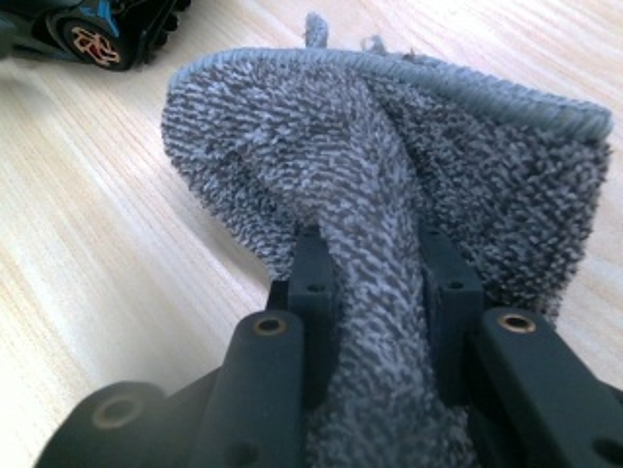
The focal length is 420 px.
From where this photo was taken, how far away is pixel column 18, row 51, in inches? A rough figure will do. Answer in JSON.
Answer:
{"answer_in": 7}
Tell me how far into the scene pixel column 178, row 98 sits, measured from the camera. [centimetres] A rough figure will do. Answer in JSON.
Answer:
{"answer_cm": 10}
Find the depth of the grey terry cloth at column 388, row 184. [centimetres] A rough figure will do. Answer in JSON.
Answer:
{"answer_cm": 9}
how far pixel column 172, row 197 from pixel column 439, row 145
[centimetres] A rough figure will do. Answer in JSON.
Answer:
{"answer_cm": 9}
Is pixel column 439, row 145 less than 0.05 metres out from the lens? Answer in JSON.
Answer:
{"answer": false}
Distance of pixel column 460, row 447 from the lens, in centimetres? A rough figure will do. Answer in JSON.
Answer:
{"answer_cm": 7}
